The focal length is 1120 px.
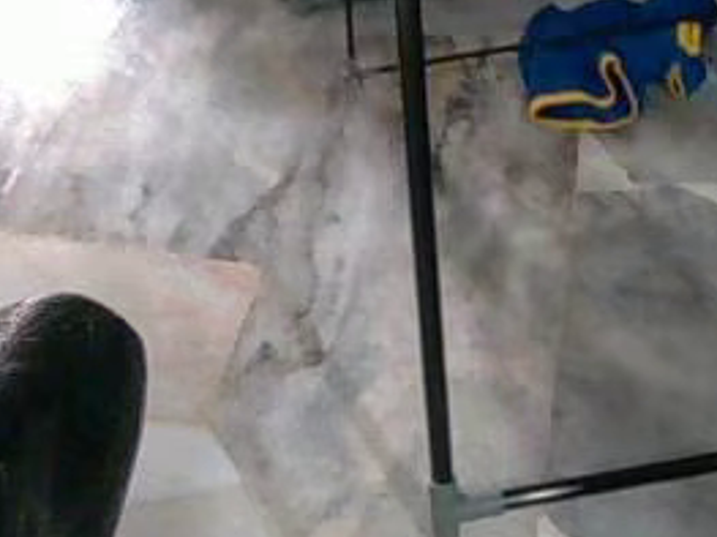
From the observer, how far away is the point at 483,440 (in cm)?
95.6

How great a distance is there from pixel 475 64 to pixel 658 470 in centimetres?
58.8

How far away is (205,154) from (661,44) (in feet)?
1.753

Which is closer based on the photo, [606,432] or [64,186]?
[606,432]

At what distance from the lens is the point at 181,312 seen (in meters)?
1.066

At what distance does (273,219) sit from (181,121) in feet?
0.633

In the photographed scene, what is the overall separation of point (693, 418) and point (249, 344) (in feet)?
1.337

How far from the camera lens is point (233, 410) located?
986 millimetres

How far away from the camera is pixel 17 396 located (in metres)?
0.079

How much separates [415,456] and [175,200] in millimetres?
401

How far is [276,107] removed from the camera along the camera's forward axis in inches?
50.07

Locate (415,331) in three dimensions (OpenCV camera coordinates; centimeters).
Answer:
(5.4, 5.9, 104.5)

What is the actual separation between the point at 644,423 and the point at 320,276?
0.342 metres

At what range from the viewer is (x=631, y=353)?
1019mm

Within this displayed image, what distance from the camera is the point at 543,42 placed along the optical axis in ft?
4.233

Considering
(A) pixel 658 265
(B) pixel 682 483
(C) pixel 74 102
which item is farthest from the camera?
(C) pixel 74 102

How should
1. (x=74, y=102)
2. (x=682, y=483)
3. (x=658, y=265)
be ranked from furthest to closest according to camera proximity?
1. (x=74, y=102)
2. (x=658, y=265)
3. (x=682, y=483)

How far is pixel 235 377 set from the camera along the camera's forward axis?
1010 millimetres

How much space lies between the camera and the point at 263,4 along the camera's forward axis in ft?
4.631

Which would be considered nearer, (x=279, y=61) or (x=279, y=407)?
(x=279, y=407)

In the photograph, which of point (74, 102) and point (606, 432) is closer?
point (606, 432)

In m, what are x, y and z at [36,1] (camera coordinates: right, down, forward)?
(-0.402, -0.334, 1.420)

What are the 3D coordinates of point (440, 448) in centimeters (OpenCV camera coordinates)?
(6.2, 13.7, 84.1)
